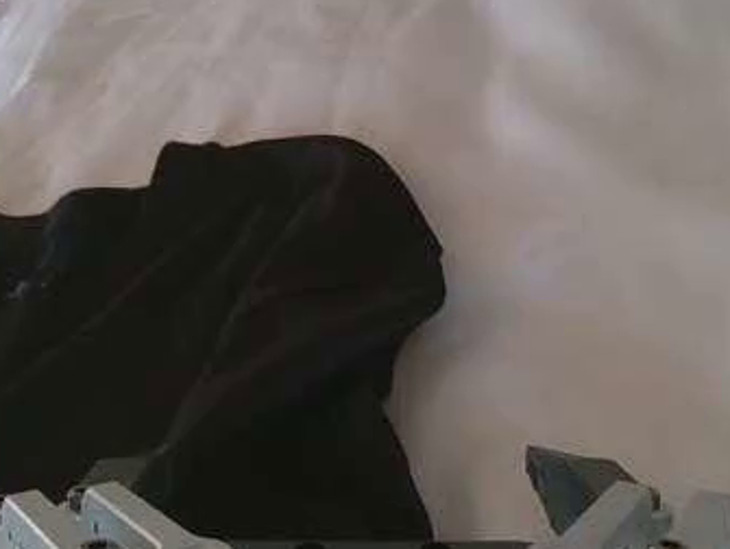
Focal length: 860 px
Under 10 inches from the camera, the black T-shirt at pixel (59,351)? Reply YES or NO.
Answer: NO
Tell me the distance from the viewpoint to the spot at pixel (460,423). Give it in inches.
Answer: 9.9
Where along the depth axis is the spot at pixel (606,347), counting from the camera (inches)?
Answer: 9.7
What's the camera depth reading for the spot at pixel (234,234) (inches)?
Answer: 14.1
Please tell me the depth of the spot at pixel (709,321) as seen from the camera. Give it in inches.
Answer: 9.3
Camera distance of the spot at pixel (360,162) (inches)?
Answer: 13.6
